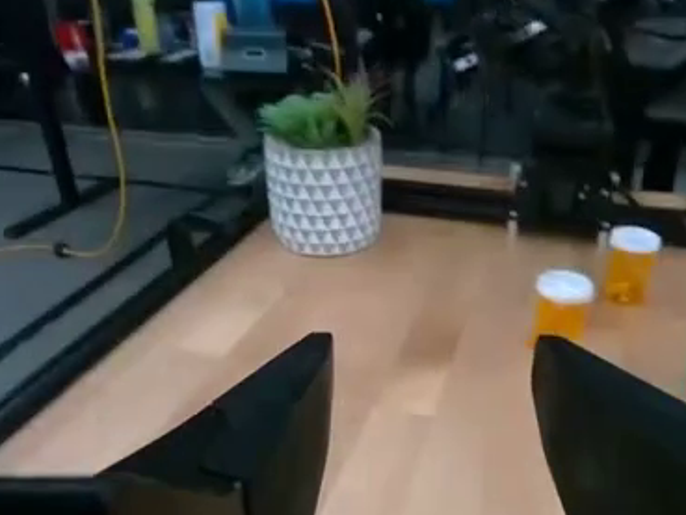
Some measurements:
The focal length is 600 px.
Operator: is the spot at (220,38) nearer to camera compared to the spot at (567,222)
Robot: nope
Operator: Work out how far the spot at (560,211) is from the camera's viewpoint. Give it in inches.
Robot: roughly 28.3in
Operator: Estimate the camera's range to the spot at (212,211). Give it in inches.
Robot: roughly 29.7in
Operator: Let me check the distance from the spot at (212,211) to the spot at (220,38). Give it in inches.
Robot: roughly 59.1in
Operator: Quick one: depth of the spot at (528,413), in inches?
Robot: roughly 17.9in
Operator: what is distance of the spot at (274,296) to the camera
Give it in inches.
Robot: roughly 24.6in
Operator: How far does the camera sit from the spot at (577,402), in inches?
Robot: roughly 3.3in
